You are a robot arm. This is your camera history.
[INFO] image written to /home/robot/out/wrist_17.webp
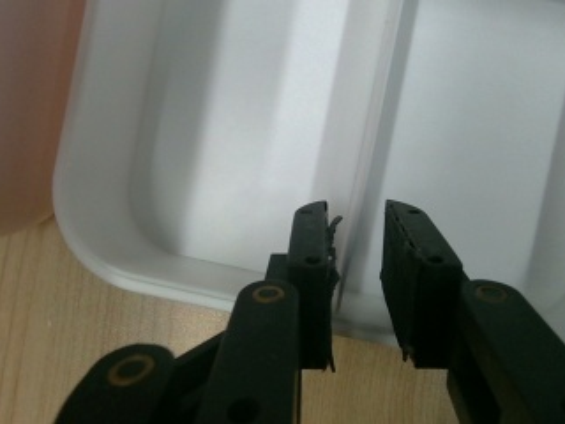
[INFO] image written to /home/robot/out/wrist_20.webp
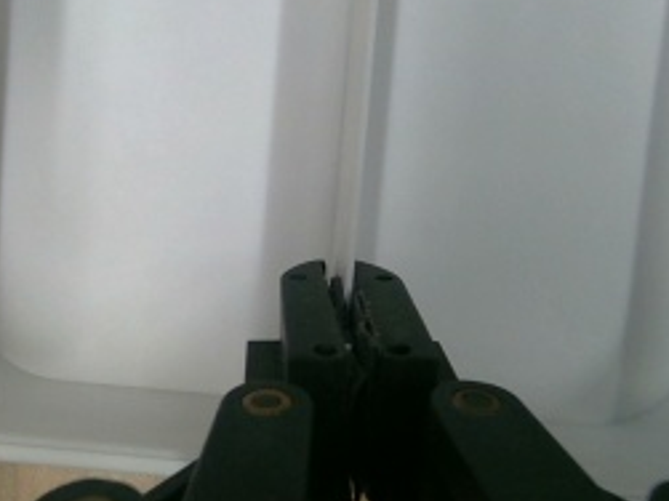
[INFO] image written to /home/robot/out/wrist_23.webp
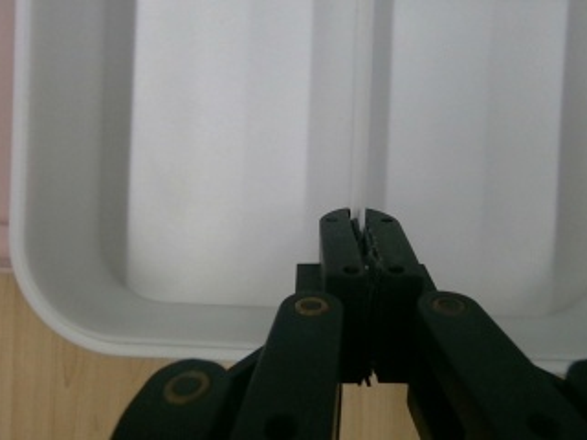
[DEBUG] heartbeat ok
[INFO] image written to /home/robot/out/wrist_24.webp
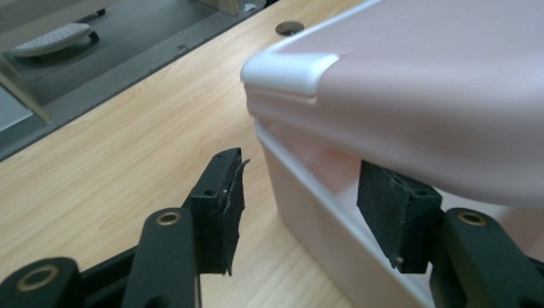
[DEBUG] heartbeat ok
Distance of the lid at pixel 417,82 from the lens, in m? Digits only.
0.070
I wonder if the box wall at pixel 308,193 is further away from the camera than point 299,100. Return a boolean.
true
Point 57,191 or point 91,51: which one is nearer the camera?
point 57,191
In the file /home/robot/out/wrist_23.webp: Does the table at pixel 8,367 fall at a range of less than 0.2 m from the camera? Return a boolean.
false
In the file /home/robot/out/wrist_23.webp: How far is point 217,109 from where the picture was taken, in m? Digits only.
0.187
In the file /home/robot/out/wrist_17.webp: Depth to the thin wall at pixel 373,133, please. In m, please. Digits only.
0.122
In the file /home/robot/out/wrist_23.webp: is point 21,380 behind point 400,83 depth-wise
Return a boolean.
true
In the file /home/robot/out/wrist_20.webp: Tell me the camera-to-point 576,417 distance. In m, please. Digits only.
0.150
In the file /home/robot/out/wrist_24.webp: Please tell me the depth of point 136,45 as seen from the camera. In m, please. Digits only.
1.601
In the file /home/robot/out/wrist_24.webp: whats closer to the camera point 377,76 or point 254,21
point 377,76
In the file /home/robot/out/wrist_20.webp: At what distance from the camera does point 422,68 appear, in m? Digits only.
0.135
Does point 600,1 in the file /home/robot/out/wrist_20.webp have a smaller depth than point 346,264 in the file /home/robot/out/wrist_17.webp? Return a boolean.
false
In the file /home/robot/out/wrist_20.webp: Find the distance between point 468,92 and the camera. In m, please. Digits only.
0.137
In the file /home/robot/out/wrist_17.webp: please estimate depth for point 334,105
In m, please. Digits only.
0.123
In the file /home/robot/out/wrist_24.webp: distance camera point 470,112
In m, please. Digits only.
0.061
